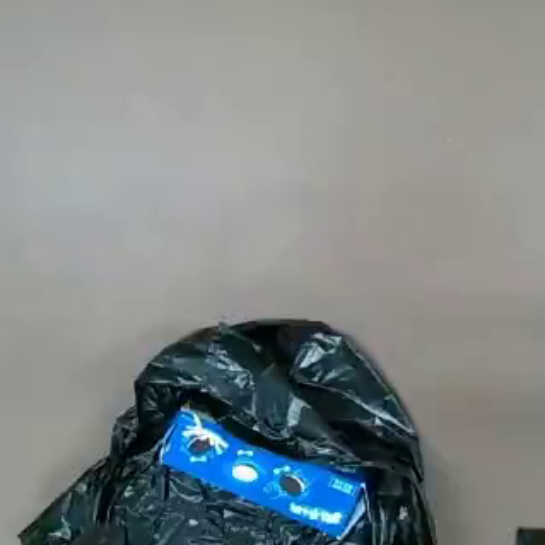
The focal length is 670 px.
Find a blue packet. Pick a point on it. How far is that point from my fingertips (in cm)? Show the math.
Where the fingertips would meet: pixel (323, 538), depth ≈ 15.6 cm
Blue packet: pixel (318, 498), depth ≈ 58.2 cm
Forward = object depth - fingertip depth = 58.2 - 15.6 = 42.6 cm
Right of the fingertips ≈ -2.7 cm
Down from the fingertips ≈ 10.2 cm
Straight-line distance = √(forward² + right² + down²) = √(42.6² + (-2.7)² + 10.2²) = 43.9 cm
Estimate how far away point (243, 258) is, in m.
0.616
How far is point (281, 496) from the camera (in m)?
0.581
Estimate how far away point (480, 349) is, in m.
0.632
